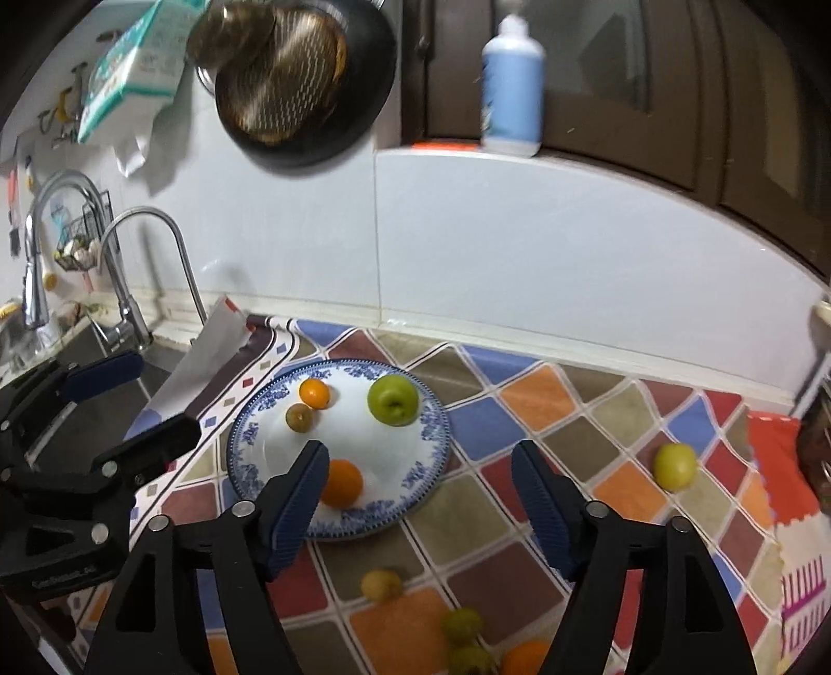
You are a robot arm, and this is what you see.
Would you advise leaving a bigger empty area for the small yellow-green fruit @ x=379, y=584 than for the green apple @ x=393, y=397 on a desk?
no

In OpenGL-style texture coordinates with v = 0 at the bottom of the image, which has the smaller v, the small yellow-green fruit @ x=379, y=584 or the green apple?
the small yellow-green fruit

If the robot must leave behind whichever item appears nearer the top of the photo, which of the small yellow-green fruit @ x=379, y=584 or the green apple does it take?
the small yellow-green fruit

